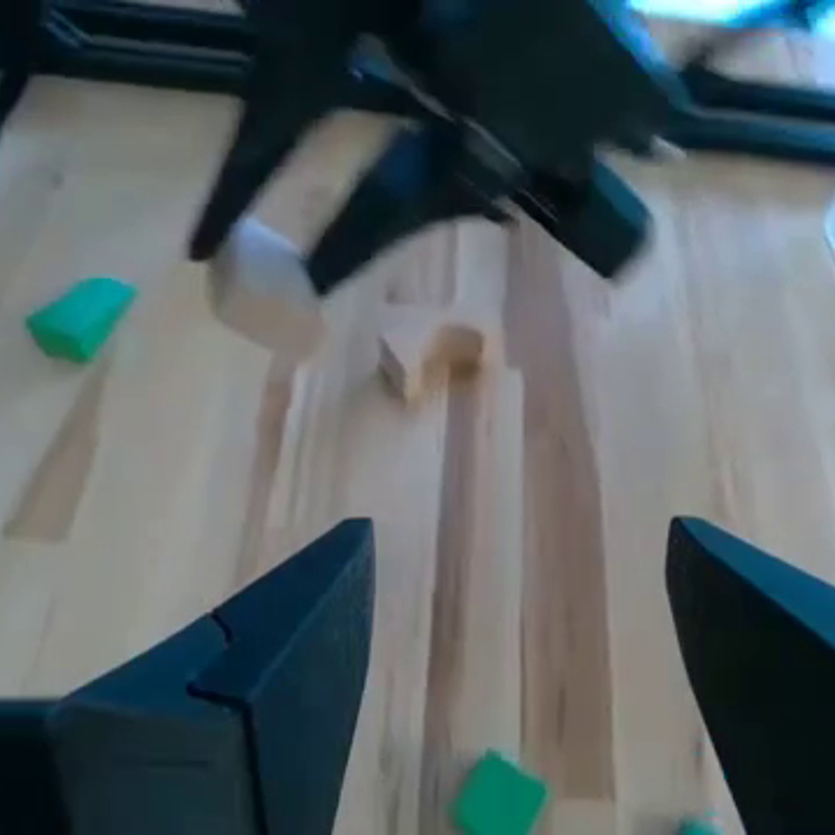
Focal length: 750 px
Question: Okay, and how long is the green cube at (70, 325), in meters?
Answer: 0.06

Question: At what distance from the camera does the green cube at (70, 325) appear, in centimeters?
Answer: 41

